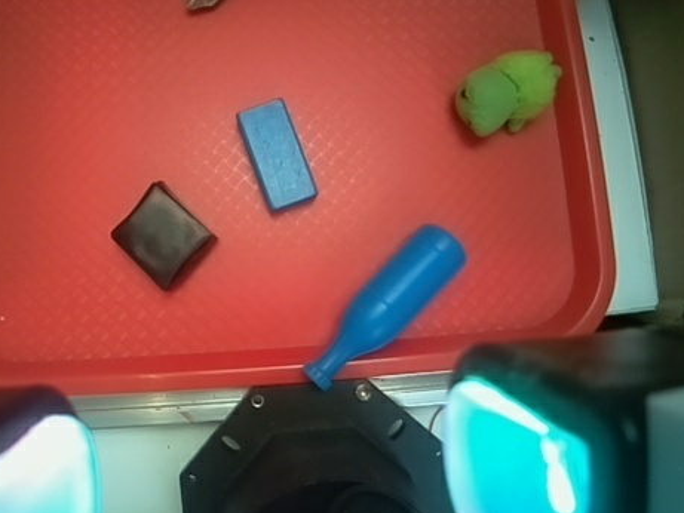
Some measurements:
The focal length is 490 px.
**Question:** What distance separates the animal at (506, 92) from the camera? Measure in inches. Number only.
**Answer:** 12.9

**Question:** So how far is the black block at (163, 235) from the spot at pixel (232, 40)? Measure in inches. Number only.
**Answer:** 5.7

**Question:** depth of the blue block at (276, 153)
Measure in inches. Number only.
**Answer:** 12.5

